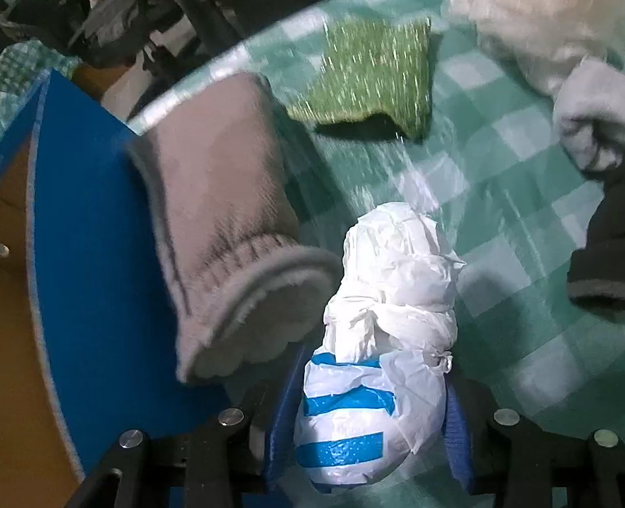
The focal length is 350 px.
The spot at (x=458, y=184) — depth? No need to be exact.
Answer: 18 cm
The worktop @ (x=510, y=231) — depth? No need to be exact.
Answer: 17 cm
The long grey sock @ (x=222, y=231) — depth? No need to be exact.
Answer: 15 cm
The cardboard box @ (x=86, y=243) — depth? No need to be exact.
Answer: 15 cm
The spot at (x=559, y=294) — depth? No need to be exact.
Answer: 15 cm
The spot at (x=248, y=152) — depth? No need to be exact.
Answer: 17 cm
